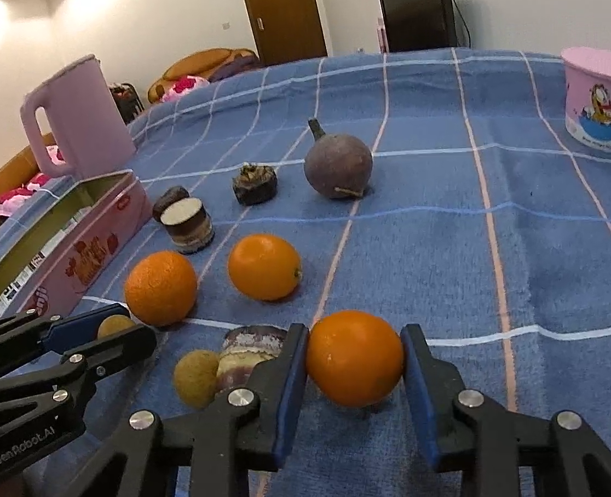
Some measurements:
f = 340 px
<question>Does the spot at column 406, row 38 or the spot at column 546, row 302 sit farther from the camera?
A) the spot at column 406, row 38 B) the spot at column 546, row 302</question>
<answer>A</answer>
<question>From the camera's point of view, which is nearer: the spot at column 208, row 79 or the spot at column 482, row 8?
A) the spot at column 208, row 79 B) the spot at column 482, row 8</question>
<answer>B</answer>
<question>Could you estimate how far the spot at column 457, row 366 is from the camera?
A) 0.08 meters B) 0.12 meters</question>
<answer>B</answer>
<question>Find the depth of the spot at column 189, row 82.
A) 3.18 meters B) 1.69 meters C) 6.01 meters D) 0.89 meters</question>
<answer>A</answer>
